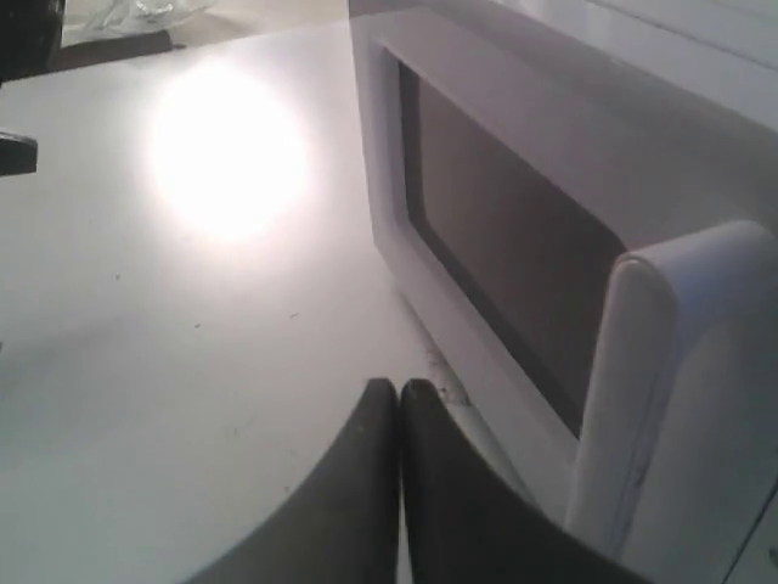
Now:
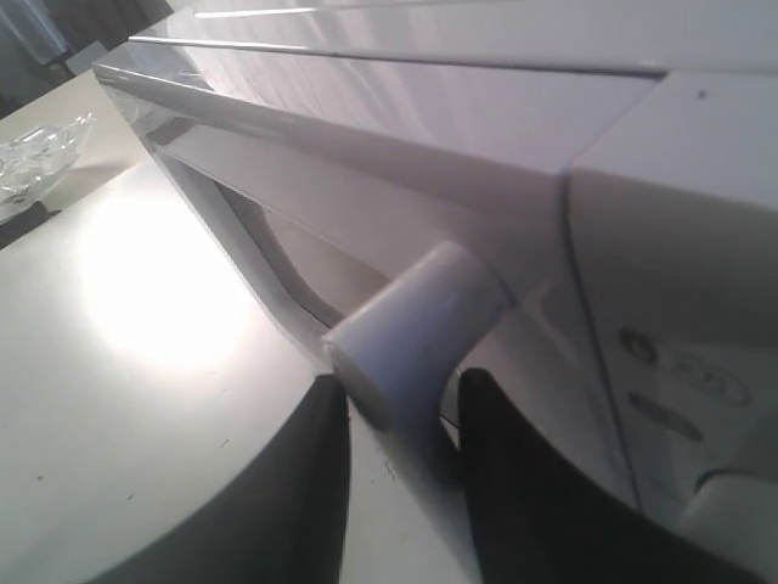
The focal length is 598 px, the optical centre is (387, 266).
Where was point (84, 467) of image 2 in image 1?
[137, 293]
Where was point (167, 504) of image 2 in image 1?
[209, 344]
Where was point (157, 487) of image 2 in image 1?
[202, 329]
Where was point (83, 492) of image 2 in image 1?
[133, 311]
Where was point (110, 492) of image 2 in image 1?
[158, 319]
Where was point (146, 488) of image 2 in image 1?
[192, 327]
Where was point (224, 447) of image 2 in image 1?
[268, 317]
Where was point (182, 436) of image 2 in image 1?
[232, 297]
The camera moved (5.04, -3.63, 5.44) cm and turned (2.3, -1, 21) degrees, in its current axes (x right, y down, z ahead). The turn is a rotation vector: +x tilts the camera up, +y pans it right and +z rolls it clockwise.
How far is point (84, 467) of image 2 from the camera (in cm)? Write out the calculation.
In image 1: (137, 293)
Lens distortion: small
With the camera's turn undone = (137, 293) rotated by (-2.3, 1, -21) degrees = (178, 402)
Shift in x = 178 - 84 = 94 px
Pixels from centre = 178 - 387 = -209 px
Depth = (focal length * move right - pixels from centre * move ahead) / shift = (598 * 5.04 - (-209) * 5.44) / 94 = (3013.92 - (-1136.96)) / 94 = 4150.88 / 94 = 44.2 cm
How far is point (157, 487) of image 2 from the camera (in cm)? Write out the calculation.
In image 1: (202, 329)
Lens distortion: small
With the camera's turn undone = (202, 329) rotated by (-2.3, 1, -21) degrees = (251, 413)
Shift in x = 251 - 157 = 94 px
Pixels from centre = 251 - 387 = -136 px
Depth = (focal length * move right - pixels from centre * move ahead) / shift = (598 * 5.04 - (-136) * 5.44) / 94 = (3013.92 - (-739.84)) / 94 = 3753.76 / 94 = 39.9 cm
